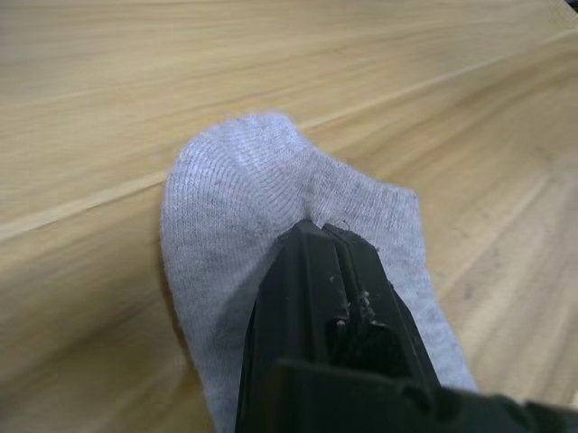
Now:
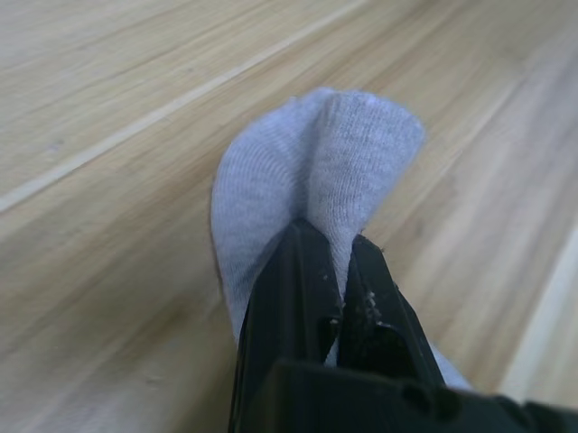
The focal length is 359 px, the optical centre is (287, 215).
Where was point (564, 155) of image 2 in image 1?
out of view
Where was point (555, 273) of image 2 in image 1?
out of view
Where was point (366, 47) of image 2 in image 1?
[447, 115]
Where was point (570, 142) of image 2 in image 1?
out of view
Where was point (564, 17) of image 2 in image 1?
out of view
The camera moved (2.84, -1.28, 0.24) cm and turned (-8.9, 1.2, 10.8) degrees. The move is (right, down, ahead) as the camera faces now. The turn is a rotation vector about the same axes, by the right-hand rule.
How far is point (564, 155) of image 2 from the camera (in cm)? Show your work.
Same point in image 1: out of view, so can't triangulate
Estimated depth ≈ 16.8 cm
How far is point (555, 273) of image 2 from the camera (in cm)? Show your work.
Same point in image 1: out of view, so can't triangulate
Estimated depth ≈ 13.8 cm
